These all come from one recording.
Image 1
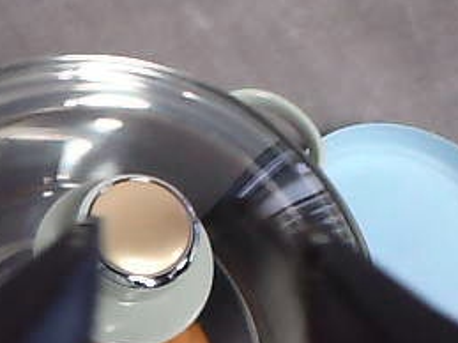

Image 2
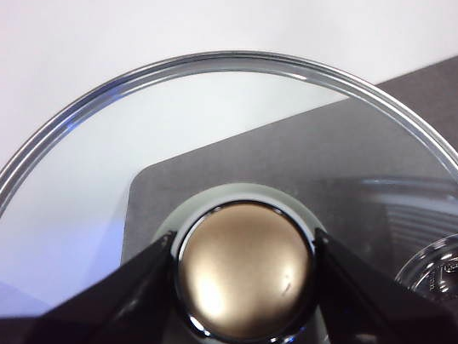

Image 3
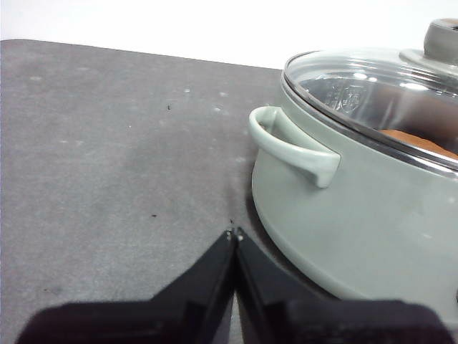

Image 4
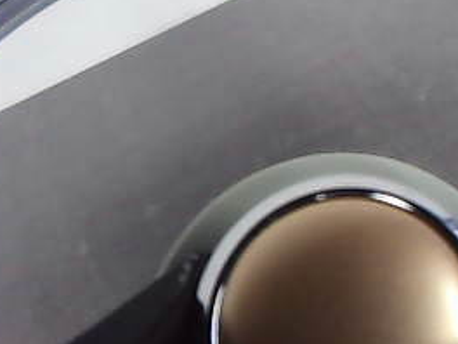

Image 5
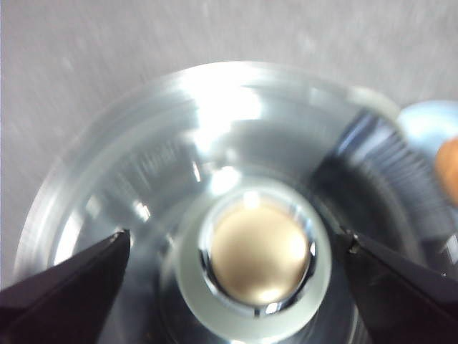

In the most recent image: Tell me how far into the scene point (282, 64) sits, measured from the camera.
398 millimetres

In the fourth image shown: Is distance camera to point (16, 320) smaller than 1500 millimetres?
yep

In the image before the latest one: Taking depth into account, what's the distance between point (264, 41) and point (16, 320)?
339 millimetres

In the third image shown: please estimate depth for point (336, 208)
211 millimetres

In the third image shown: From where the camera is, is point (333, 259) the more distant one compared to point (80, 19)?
nope

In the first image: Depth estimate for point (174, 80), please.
409 millimetres

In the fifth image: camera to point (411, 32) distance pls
424 millimetres

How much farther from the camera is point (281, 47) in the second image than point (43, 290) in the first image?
602 millimetres

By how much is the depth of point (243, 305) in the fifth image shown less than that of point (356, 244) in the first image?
261 millimetres

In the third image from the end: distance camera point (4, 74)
517 millimetres

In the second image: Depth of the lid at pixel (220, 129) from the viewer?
784 millimetres

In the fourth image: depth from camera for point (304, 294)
107 millimetres

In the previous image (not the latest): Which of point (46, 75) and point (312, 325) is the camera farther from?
point (46, 75)

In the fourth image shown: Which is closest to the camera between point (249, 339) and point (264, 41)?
point (249, 339)

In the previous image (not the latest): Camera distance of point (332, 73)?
742 millimetres

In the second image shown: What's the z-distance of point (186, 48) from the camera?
683 millimetres

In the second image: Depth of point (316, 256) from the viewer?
117 millimetres

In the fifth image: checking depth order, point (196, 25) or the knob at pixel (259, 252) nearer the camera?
the knob at pixel (259, 252)

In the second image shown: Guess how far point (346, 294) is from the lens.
96 millimetres

